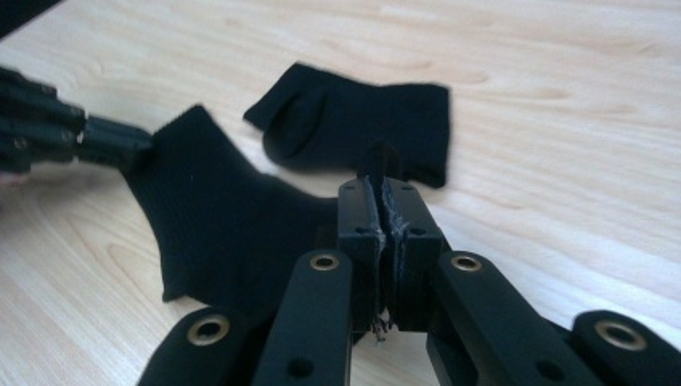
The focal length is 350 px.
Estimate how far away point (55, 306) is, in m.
0.200
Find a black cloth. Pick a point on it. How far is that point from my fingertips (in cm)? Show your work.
Where the fingertips would meet: at (367, 219), depth ~ 11.2 cm
Black cloth: at (325, 114), depth ~ 23.8 cm
Forward = object depth - fingertip depth = 23.8 - 11.2 = 12.6 cm
Right of the fingertips ~ -1.8 cm
Down from the fingertips ~ -6.2 cm
Total distance = sqrt(forward**2 + right**2 + down**2) = sqrt(12.6**2 + (-1.8)**2 + (-6.2)**2) = 14.2 cm
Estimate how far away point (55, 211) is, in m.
0.241
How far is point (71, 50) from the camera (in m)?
0.365
